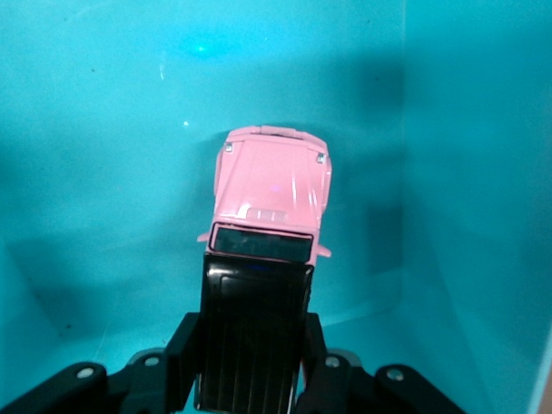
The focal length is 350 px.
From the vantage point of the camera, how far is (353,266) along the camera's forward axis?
8.64 inches

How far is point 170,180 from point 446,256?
0.477 feet

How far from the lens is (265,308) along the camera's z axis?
140 mm

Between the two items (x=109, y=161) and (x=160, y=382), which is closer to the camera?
(x=160, y=382)

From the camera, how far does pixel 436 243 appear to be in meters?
0.182

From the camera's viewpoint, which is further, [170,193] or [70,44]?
[170,193]

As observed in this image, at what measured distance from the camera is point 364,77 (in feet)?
0.567

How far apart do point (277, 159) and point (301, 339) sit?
0.243 ft

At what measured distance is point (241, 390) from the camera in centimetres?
14.4

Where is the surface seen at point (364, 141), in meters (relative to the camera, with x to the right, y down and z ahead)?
(0.047, -0.035, 0.187)

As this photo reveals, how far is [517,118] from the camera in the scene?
0.120 meters

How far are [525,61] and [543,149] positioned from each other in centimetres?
2.9

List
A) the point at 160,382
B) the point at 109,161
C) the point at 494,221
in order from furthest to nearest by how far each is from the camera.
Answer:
1. the point at 109,161
2. the point at 494,221
3. the point at 160,382

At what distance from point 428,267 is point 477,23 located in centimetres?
12.1

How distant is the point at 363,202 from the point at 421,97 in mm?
64

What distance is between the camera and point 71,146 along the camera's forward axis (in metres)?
0.166

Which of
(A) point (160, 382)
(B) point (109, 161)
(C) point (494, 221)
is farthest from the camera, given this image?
(B) point (109, 161)

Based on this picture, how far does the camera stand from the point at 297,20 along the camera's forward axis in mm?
158

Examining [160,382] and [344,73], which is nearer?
[160,382]

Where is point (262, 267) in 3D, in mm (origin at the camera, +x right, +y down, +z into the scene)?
(-5, 24, 138)

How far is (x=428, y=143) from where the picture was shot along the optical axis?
169 millimetres

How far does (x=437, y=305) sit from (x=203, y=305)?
0.423 ft

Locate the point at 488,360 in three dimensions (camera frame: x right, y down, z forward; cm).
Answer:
(9.8, 7.1, 16.1)
